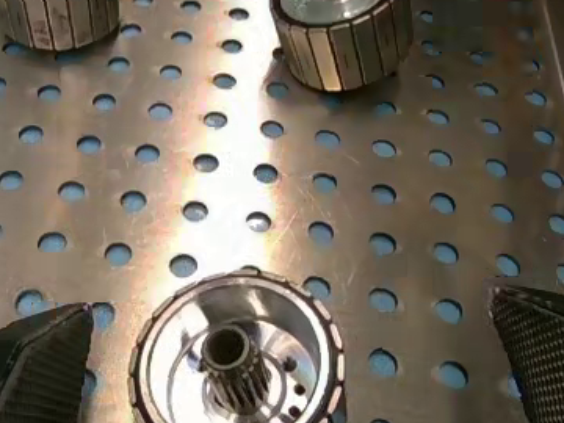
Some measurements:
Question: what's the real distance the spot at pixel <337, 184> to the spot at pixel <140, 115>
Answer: approximately 2.1 inches

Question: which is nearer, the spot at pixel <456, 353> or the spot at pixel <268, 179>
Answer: the spot at pixel <456, 353>

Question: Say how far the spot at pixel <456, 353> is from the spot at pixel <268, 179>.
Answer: approximately 2.3 inches

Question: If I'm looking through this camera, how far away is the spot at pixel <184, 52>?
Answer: approximately 6.8 inches

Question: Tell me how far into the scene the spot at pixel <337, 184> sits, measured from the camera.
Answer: approximately 6.0 inches

